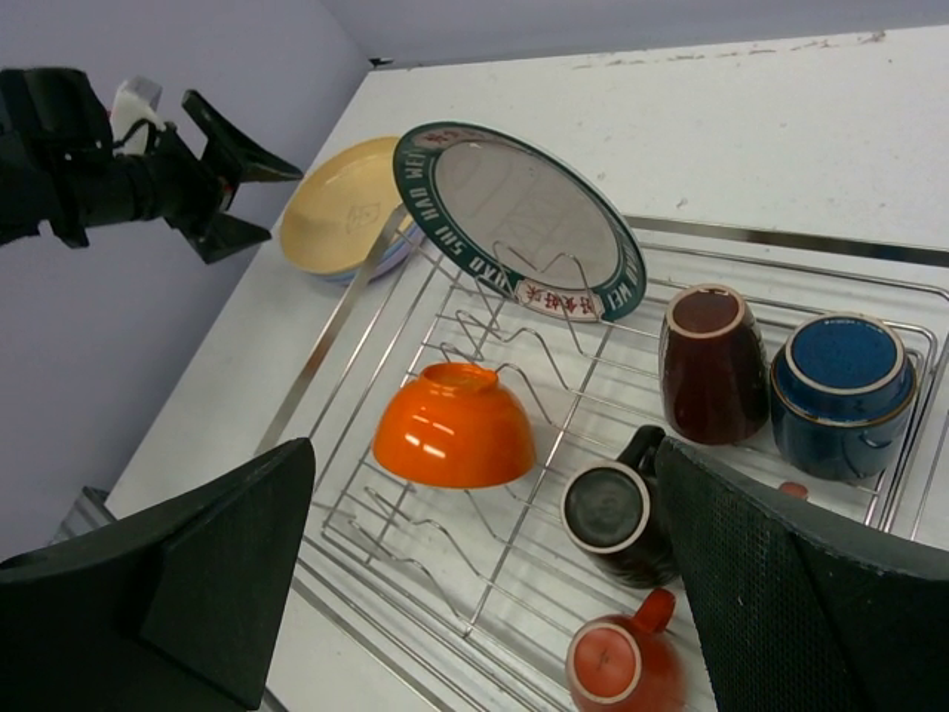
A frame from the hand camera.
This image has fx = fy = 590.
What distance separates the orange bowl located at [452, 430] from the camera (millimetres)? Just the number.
370
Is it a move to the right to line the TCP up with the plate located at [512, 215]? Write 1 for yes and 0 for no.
1
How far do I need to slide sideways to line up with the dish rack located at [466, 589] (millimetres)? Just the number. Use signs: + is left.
14
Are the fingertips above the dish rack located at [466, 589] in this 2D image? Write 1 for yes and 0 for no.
1
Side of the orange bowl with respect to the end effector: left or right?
left
